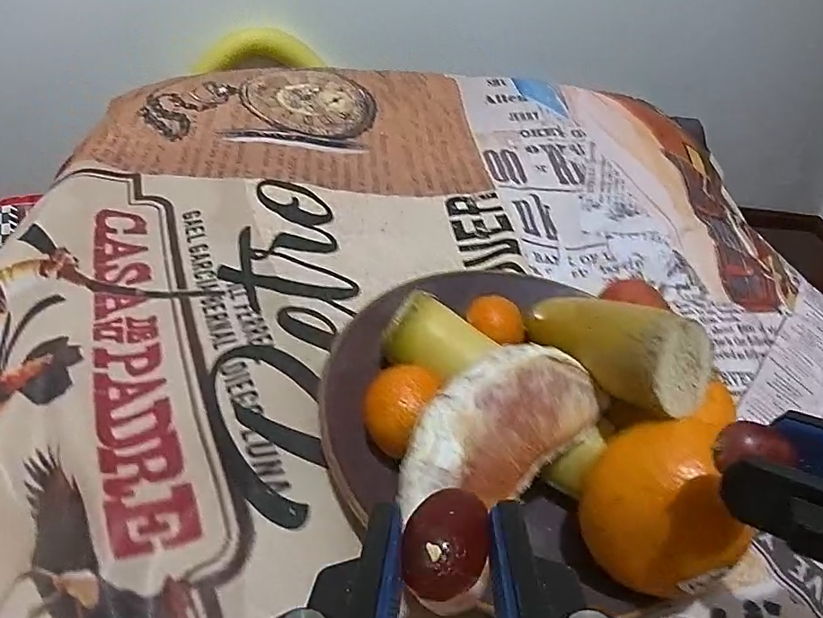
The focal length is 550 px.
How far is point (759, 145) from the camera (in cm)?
154.1
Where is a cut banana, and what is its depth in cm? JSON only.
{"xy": [628, 356], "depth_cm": 18.4}
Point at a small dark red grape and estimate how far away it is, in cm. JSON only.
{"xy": [446, 541], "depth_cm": 11.1}
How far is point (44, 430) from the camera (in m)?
0.194
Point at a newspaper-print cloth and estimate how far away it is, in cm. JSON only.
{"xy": [161, 356], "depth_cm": 24.8}
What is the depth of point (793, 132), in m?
1.524
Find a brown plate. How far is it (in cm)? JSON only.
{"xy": [350, 373], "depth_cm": 23.2}
